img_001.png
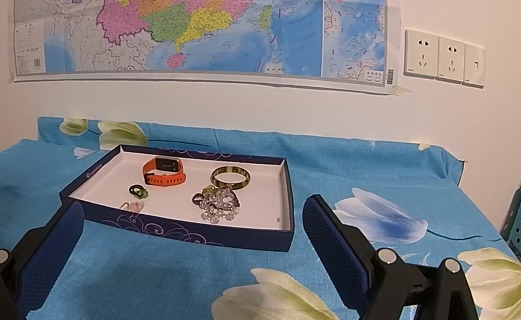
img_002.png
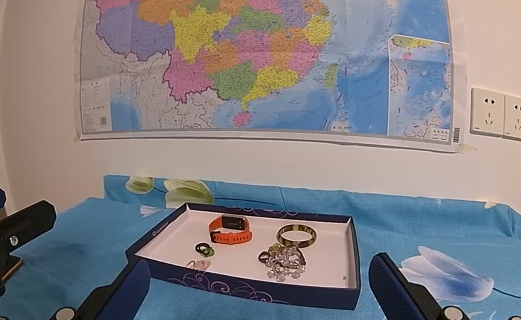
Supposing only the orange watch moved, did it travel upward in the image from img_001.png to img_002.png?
no

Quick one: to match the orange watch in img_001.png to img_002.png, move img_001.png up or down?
down

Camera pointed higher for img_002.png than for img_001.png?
yes

